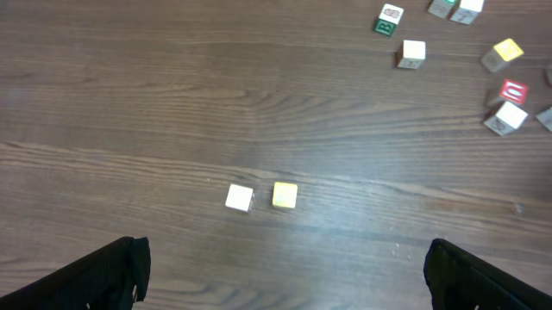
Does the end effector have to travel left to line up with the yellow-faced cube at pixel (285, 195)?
No
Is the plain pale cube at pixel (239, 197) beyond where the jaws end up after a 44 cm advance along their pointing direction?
No
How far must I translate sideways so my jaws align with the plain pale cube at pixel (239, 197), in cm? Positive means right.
-4.8
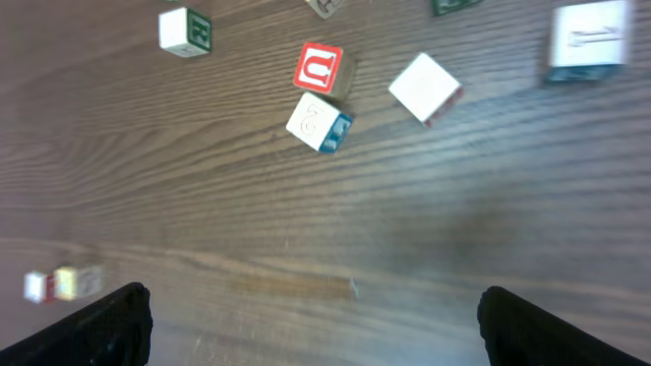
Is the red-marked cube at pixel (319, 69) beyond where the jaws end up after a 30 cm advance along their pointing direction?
No
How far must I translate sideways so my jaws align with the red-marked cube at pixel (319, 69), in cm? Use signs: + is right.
-0.3
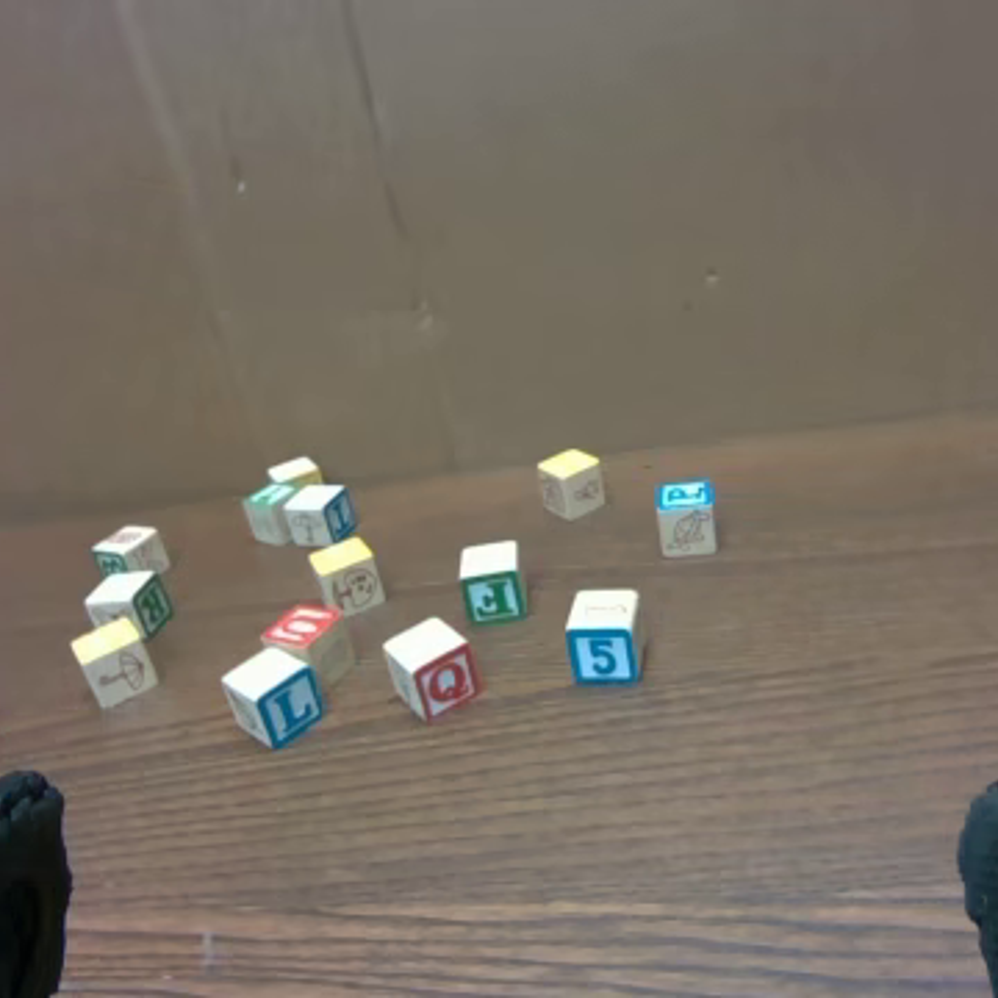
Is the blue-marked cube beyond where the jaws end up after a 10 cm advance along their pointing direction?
Yes
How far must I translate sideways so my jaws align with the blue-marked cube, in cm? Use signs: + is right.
2.7
